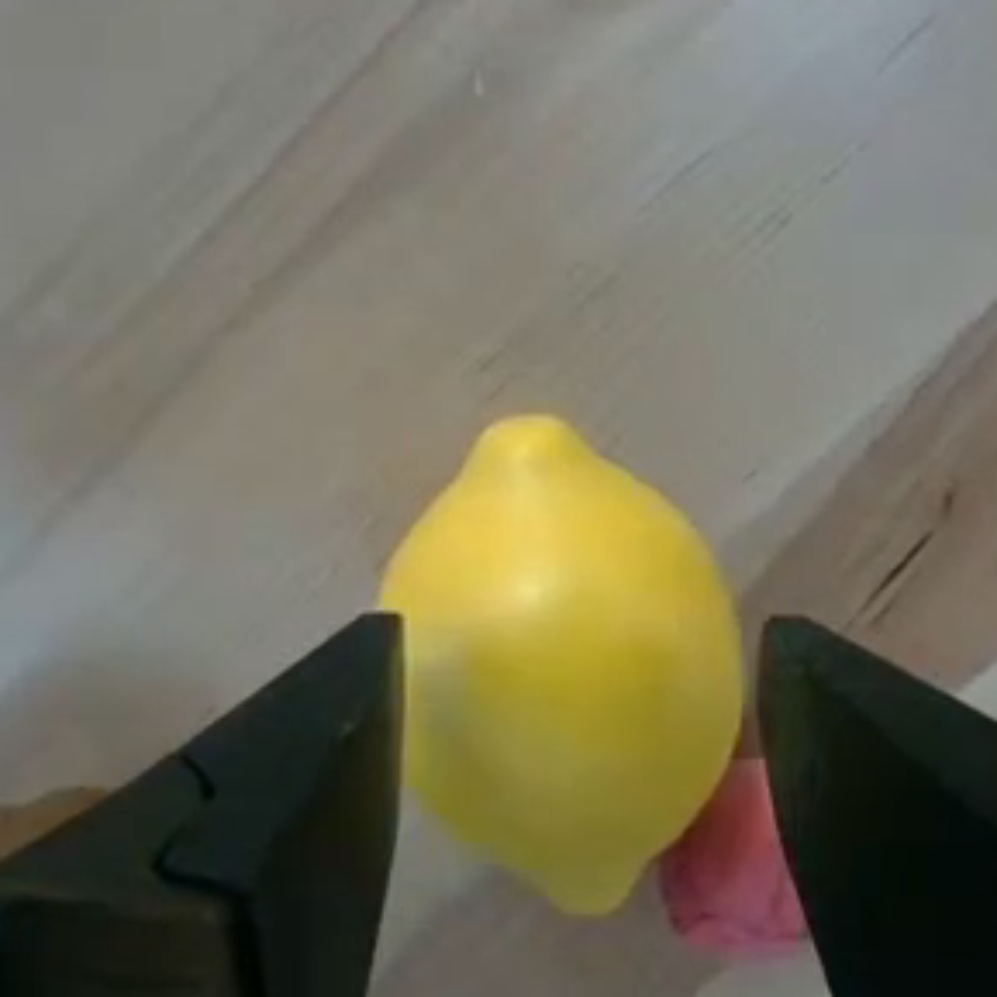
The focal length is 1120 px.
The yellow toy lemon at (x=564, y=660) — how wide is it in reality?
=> 4.7 centimetres
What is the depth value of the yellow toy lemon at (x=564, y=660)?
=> 12.2 centimetres
